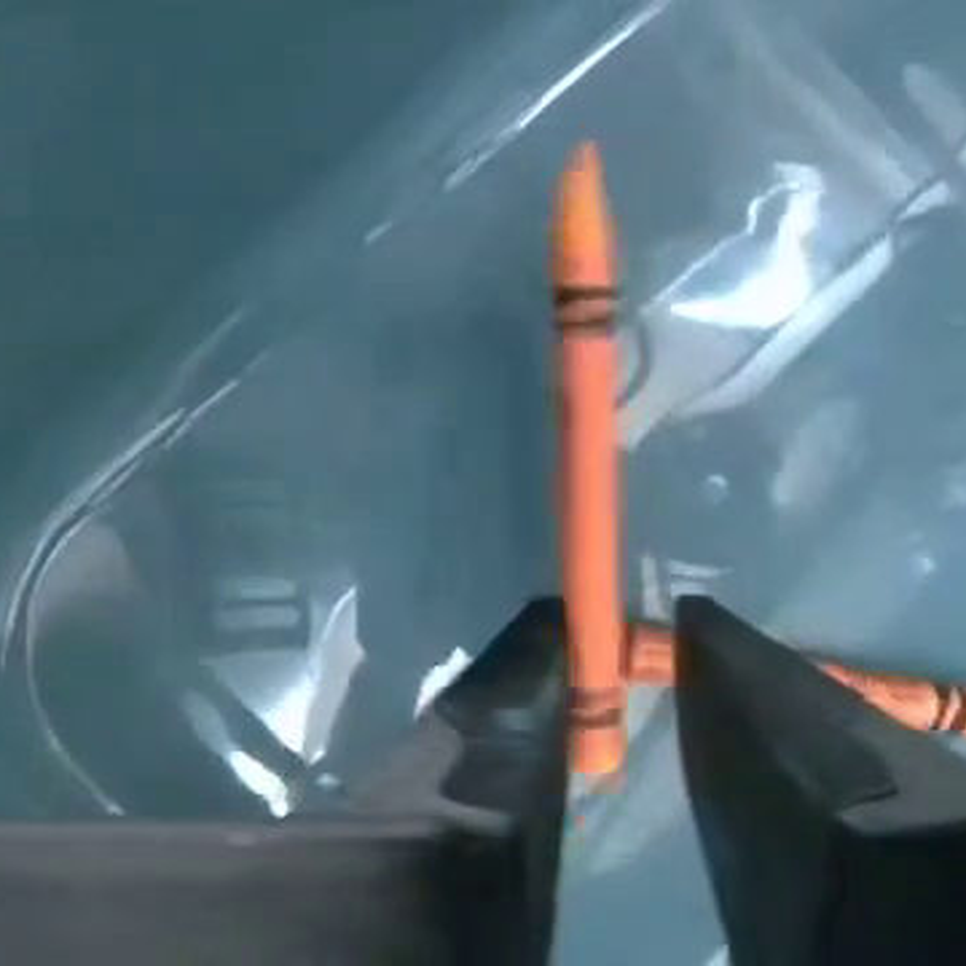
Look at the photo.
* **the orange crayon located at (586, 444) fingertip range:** 1 inch
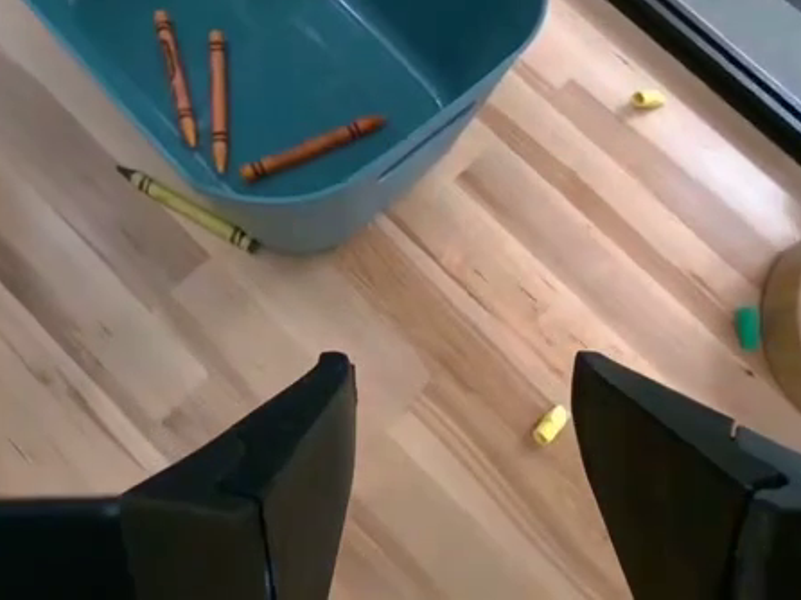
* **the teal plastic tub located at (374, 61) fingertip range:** 12 inches
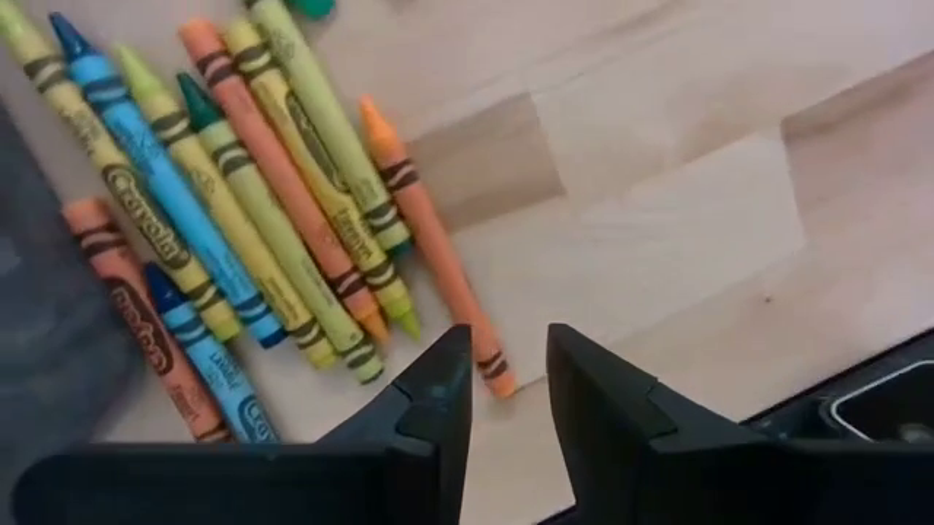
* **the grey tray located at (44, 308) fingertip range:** 5 inches
